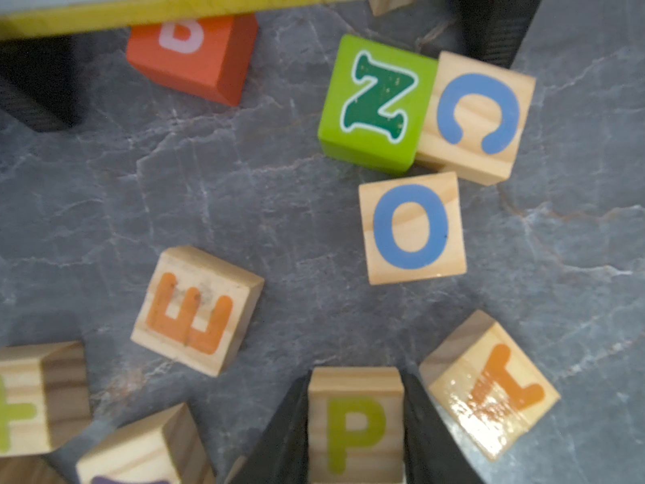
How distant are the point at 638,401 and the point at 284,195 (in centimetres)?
14.5

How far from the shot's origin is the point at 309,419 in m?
0.08

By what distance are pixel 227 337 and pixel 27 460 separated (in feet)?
0.30

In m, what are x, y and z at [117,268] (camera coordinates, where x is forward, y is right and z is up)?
(0.107, -0.074, -0.009)

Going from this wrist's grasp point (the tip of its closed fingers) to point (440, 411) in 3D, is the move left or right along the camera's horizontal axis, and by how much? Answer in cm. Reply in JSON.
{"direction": "right", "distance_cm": 3.3}

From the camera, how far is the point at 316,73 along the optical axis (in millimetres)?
96

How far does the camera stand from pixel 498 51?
78mm

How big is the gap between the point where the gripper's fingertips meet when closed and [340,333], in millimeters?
19

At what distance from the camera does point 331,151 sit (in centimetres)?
8.7

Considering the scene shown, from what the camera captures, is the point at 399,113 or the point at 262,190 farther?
the point at 262,190

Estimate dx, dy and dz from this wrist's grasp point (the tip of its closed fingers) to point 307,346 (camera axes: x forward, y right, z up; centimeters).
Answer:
(0.4, -1.5, 1.4)

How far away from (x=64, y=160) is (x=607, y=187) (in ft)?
0.64

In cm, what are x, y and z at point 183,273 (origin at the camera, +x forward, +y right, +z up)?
(9.0, -4.3, -0.9)

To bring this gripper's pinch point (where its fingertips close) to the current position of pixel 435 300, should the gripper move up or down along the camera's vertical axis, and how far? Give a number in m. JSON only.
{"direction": "up", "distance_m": 0.030}

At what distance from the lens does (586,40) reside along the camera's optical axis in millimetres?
85

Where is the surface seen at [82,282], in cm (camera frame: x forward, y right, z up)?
(10.9, -8.7, -1.4)

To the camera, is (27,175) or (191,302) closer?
(191,302)

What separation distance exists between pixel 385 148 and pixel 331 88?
0.072 ft

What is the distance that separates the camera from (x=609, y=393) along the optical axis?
0.09 metres

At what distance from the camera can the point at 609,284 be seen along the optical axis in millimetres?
87

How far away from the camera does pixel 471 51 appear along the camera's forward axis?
86 mm

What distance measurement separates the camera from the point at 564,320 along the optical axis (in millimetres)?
89

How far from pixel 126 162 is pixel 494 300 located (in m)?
0.14

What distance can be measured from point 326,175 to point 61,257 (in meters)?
0.10

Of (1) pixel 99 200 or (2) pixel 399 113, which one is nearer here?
(2) pixel 399 113
